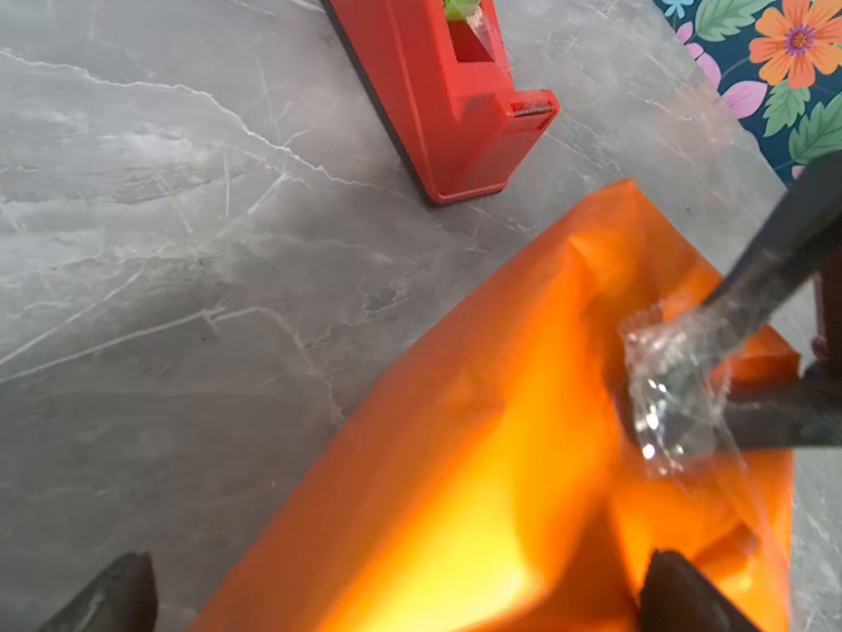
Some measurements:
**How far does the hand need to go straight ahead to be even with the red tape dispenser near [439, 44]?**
About 0.228 m.

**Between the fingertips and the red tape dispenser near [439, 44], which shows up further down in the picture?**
The fingertips.

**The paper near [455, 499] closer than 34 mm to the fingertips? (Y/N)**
Y.

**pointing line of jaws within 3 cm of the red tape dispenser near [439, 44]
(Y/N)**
N.

